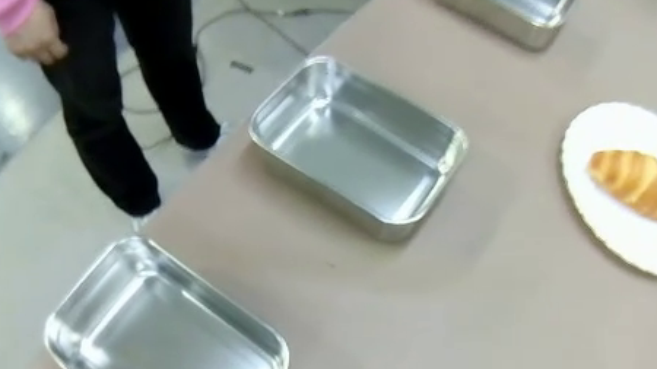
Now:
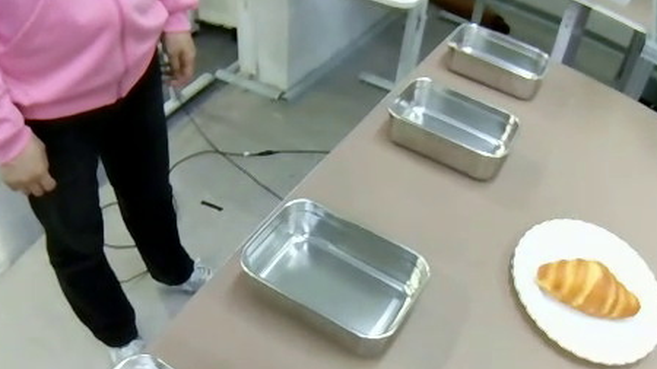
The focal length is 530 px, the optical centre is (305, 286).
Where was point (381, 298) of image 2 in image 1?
[411, 175]
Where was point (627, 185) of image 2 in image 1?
out of view
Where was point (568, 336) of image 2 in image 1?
[617, 237]
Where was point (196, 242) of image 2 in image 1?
[223, 106]
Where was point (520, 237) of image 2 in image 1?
[572, 117]
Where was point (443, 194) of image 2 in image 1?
[487, 62]
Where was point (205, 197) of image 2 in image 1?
[235, 58]
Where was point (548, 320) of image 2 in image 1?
[597, 216]
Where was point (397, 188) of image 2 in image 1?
[436, 52]
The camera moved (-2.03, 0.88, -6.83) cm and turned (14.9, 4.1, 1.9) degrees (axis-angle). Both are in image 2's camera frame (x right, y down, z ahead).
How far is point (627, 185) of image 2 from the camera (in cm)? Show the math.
In image 1: out of view, so can't triangulate
Depth ≈ 74.3 cm
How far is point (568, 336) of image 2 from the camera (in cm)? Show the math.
In image 1: (617, 237)
Lens distortion: too large to triangulate
Depth ≈ 56.3 cm
